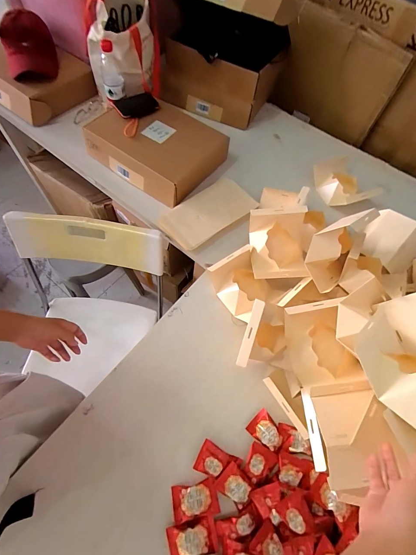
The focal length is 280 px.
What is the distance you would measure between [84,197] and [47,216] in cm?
49.4

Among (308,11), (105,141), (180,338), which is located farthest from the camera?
(308,11)

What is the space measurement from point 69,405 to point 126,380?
0.183 meters

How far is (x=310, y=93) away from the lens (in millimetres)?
1074

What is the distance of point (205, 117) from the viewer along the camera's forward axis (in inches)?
38.87

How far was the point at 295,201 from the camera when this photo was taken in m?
0.710

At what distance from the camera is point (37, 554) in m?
0.452

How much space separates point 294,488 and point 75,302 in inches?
31.50

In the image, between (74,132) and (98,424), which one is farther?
(74,132)

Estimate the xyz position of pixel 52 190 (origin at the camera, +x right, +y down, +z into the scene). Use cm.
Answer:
(-70.2, -39.1, 122.5)

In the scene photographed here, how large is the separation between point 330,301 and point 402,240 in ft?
0.917

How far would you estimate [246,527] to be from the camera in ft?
1.554

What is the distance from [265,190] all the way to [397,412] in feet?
2.012

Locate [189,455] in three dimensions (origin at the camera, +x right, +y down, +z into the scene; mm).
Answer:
(-36, 338, 530)

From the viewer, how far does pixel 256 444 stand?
1.756 ft

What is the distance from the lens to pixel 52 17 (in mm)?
881

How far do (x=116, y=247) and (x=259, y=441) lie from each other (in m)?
0.570

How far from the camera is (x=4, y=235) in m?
1.455

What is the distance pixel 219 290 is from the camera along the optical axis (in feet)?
2.213

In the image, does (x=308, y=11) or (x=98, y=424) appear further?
(x=308, y=11)

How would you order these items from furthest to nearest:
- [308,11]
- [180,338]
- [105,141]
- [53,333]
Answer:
[308,11], [105,141], [180,338], [53,333]

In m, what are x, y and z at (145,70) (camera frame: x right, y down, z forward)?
(-0.199, -0.660, 0.873)
